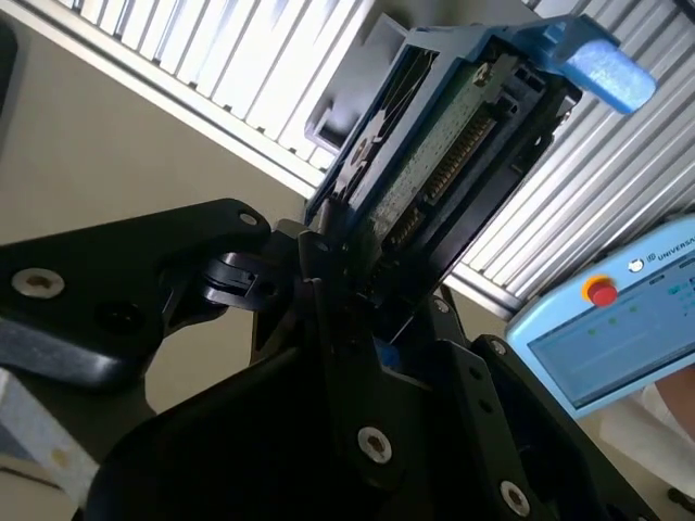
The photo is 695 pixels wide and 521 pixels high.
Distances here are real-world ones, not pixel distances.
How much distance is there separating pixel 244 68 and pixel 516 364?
0.424 m

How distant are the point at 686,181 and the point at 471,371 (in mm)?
528

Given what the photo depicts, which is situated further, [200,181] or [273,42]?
[200,181]

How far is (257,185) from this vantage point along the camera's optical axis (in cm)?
133.1

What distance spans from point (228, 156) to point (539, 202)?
1018mm

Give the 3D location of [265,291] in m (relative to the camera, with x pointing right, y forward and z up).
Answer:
(-0.021, 0.113, -0.009)

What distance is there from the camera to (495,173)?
0.108 m

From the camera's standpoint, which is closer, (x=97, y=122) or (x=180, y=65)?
(x=180, y=65)

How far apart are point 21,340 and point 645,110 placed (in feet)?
1.784

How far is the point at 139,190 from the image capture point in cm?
136.8

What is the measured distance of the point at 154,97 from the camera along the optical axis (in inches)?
17.95

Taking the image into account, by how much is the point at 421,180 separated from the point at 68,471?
0.325 ft

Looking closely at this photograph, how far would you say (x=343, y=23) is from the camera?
0.416 meters

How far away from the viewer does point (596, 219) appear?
50.2cm

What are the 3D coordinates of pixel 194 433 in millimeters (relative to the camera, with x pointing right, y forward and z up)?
(-22, 64, -26)

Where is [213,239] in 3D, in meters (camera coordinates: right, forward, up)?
(-0.031, 0.099, 0.004)

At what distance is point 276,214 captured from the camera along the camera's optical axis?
138.2 cm

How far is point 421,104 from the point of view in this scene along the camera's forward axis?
0.450 feet

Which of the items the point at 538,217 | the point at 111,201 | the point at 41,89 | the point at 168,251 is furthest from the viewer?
the point at 111,201

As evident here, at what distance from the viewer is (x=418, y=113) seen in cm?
13.7

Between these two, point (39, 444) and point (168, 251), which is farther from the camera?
point (168, 251)

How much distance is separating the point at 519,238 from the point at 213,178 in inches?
41.16

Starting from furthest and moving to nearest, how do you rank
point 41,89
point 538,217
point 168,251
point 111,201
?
point 111,201 → point 41,89 → point 538,217 → point 168,251
